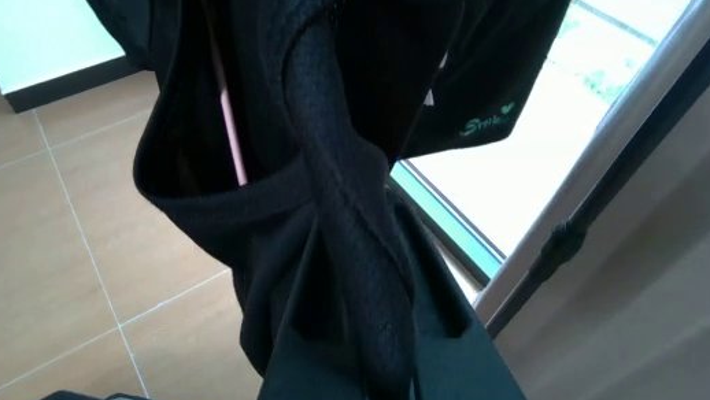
Tell me how far it is between point (469, 234) and point (213, 385). Answer in m.
=> 0.86 m
Find the depth of point (37, 266). Answer in m.
=> 1.29 m
From where the camera sits, does point (520, 65) lie nearer than point (139, 111)?
=> yes
